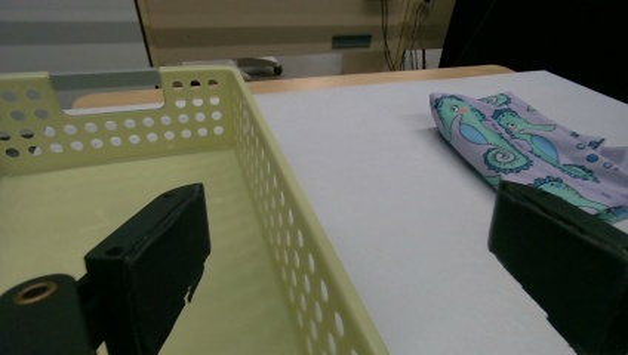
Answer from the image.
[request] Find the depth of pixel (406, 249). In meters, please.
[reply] around 0.243 meters
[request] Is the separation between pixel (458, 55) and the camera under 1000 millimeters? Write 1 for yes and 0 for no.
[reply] 0
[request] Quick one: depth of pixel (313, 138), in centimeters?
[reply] around 35.9 centimeters
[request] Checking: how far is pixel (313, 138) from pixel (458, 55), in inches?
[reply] around 52.4 inches
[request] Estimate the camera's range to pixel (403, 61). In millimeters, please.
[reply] around 1707 millimeters
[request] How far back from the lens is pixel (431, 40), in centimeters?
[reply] around 161.7 centimeters
